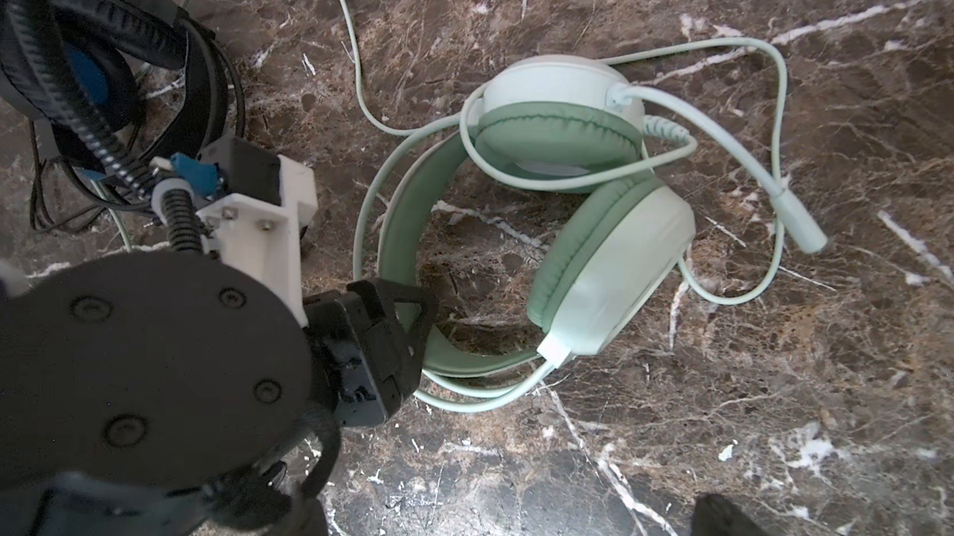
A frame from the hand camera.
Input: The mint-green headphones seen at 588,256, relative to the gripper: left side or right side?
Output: Right
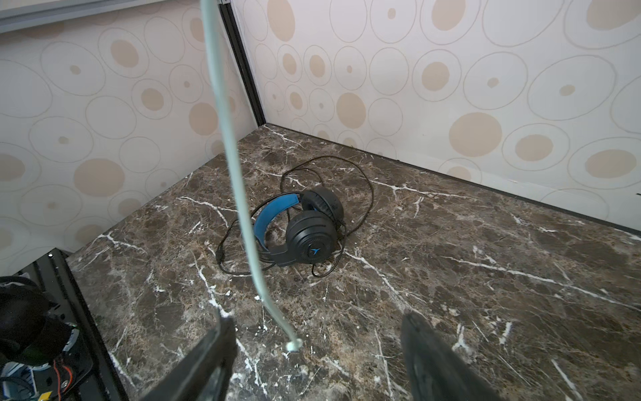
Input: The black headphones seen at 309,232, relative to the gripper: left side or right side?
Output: Left
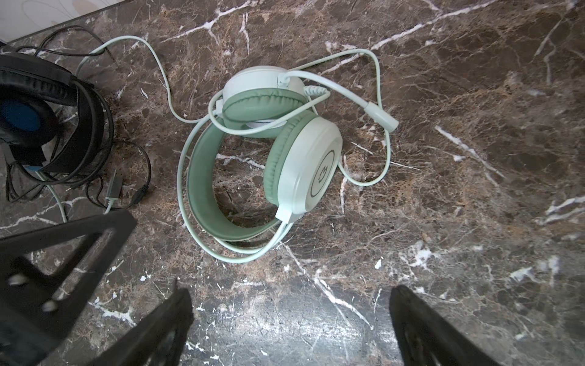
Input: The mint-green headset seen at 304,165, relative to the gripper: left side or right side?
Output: Right
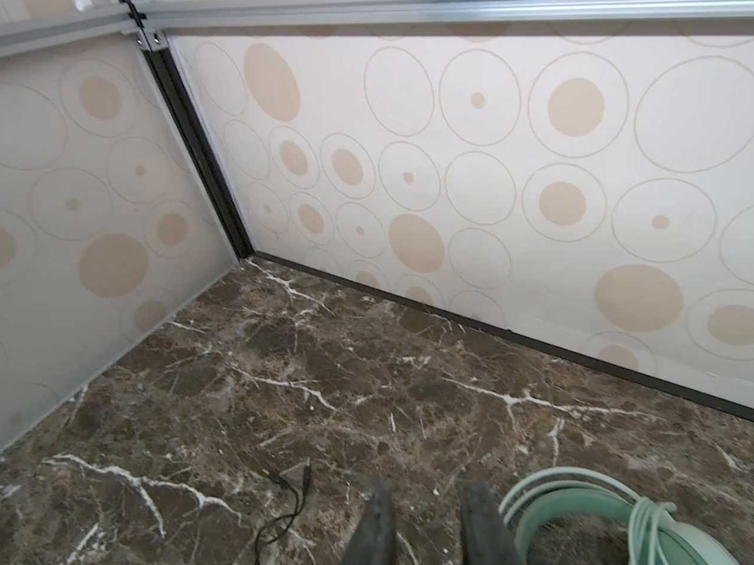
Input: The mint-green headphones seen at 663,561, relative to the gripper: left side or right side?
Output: Right
